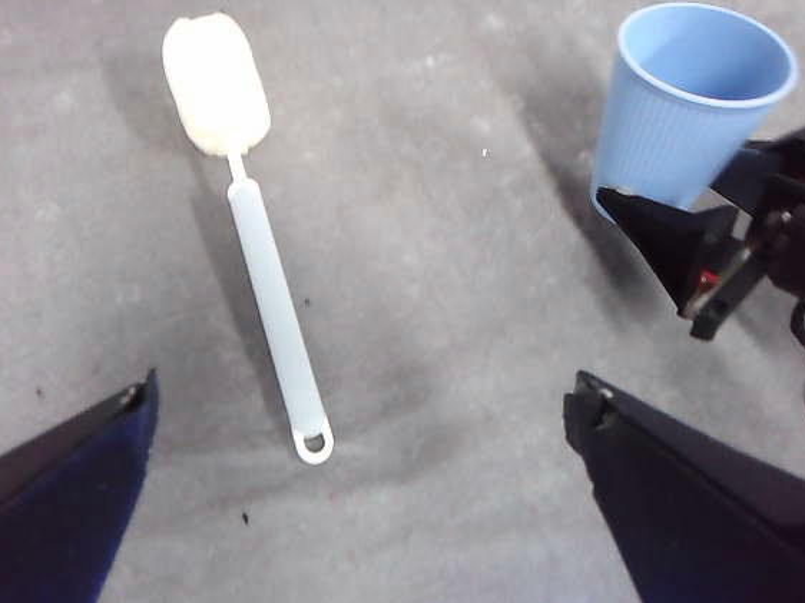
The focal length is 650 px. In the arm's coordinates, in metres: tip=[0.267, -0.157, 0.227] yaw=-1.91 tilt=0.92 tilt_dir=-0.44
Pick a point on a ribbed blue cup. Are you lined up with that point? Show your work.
Ribbed blue cup: pixel (701, 70)
Going straight down, the gripper lands at: (307, 554)
Error right in the image ≈ 0.206 m
Error up in the image ≈ 0.242 m
Image right, in the arm's axes = (cos(yaw), sin(yaw)) = (cos(-1.91), sin(-1.91)) = (-0.333, -0.943)
Image up, in the arm's axes = (-sin(yaw), cos(yaw)) = (0.943, -0.333)
Move = error right × image right + error up × image up = 0.206 × (-0.333, -0.943) + 0.242 × (0.943, -0.333) = (0.160, -0.275) m
Goal = tip + move = (0.267, -0.157) + (0.160, -0.275) = (0.427, -0.432) m
Distance to move = √(0.160² + (-0.275)²) = 0.318 m
Lined up (within 0.02 m)? 0.318 ≥ 0.02, so no
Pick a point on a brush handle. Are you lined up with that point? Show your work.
Brush handle: pixel (308, 421)
Going straight down, the gripper lands at: (307, 554)
Error right in the image ≈ -0.003 m
Error up in the image ≈ 0.062 m
Image right, in the arm's axes = (cos(yaw), sin(yaw)) = (cos(-1.91), sin(-1.91)) = (-0.333, -0.943)
Image up, in the arm's axes = (-sin(yaw), cos(yaw)) = (0.943, -0.333)
Move = error right × image right + error up × image up = -0.003 × (-0.333, -0.943) + 0.062 × (0.943, -0.333) = (0.059, -0.018) m
Goal = tip + move = (0.267, -0.157) + (0.059, -0.018) = (0.326, -0.175) m
Distance to move = √(0.059² + (-0.018)²) = 0.062 m
Lined up (within 0.02 m)? 0.062 ≥ 0.02, so no
